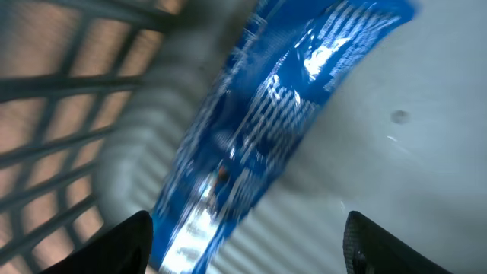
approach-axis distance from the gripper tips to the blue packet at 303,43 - 6 centimeters
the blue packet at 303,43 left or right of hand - right
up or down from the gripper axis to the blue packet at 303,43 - up
